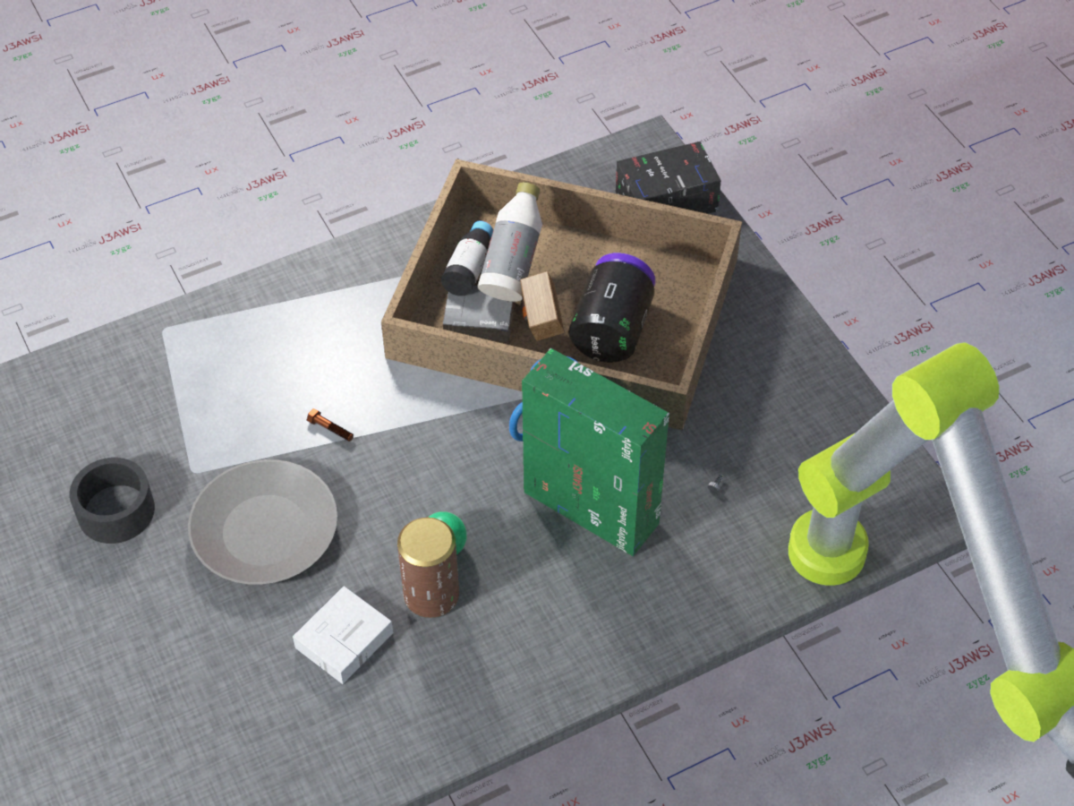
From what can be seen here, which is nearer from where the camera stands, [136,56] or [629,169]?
[629,169]

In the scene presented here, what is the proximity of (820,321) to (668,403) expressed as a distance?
27.6 cm

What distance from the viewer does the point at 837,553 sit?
2.16 meters

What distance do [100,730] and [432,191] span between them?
164.1 cm

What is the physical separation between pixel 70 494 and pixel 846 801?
49.26 inches

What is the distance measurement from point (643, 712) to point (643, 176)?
2.796 ft

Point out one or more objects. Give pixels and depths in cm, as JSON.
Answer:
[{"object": "bottle", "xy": [467, 260], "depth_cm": 240.4}, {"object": "plate", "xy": [262, 521], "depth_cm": 224.1}]

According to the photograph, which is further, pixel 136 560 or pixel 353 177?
pixel 353 177

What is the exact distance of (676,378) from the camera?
2.37m

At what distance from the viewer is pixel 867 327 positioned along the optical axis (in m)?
3.29

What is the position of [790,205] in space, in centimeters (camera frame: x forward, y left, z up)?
(347.0, -47.9, 37.2)

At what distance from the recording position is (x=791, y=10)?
3797mm

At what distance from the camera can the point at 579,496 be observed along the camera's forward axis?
2.19 meters

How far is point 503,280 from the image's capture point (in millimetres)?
2360

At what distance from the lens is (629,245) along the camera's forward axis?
2508 mm

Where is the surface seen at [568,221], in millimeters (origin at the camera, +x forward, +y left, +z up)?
(2522, -44, 249)

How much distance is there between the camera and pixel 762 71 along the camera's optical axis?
3.69 metres

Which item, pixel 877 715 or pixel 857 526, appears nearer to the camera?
pixel 857 526
